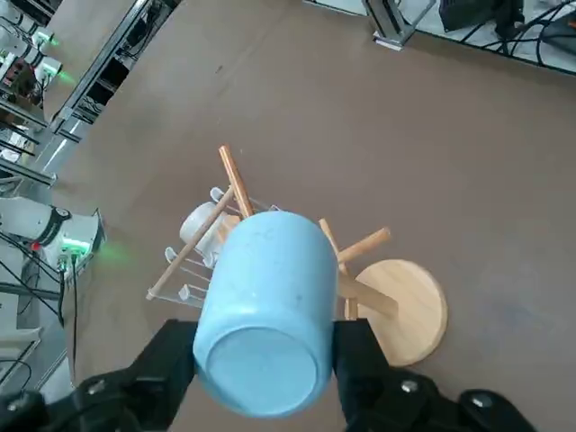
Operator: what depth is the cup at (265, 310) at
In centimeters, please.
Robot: About 11.4 centimeters.
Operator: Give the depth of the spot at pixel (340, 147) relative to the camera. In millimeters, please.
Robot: About 690 millimeters.
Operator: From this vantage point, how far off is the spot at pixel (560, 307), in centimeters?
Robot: About 40.3 centimeters.
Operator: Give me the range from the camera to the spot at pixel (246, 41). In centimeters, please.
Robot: About 106.8 centimeters.
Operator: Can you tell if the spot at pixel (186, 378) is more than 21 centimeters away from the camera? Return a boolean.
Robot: False
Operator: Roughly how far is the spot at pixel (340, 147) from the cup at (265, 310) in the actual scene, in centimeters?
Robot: About 61.1 centimeters.
